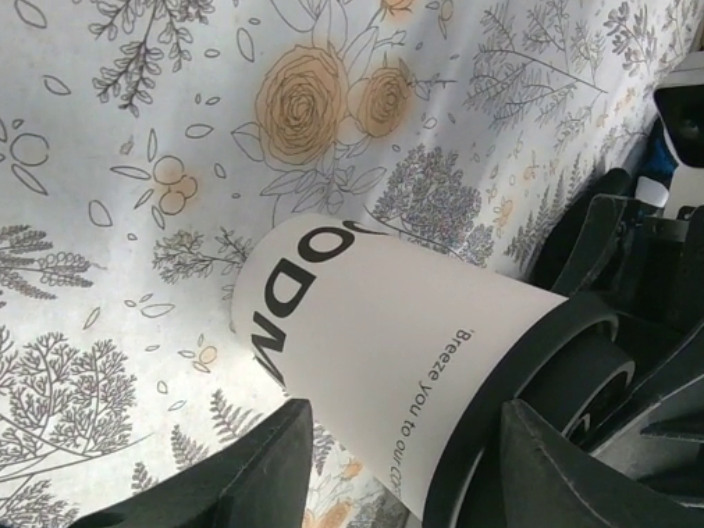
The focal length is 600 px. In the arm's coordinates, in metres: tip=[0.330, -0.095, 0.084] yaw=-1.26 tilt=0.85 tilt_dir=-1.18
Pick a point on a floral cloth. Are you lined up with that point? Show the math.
Floral cloth: pixel (80, 135)
Going straight down, the gripper lands at: (194, 250)
Error right in the picture ~ -0.018 m
Error up in the picture ~ 0.048 m
Picture right, in the arm's axes = (cos(yaw), sin(yaw)) = (cos(-1.26), sin(-1.26)) = (0.306, -0.952)
Picture up, in the arm's axes = (-sin(yaw), cos(yaw)) = (0.952, 0.306)
Move = error right * picture right + error up * picture up = -0.018 * (0.306, -0.952) + 0.048 * (0.952, 0.306) = (0.040, 0.032) m
Target = tip + move = (0.330, -0.095) + (0.040, 0.032) = (0.370, -0.063) m
Length of the move = sqrt(0.040**2 + 0.032**2) = 0.051 m
Lined up (within 0.02 m)? 0.051 >= 0.02, so no
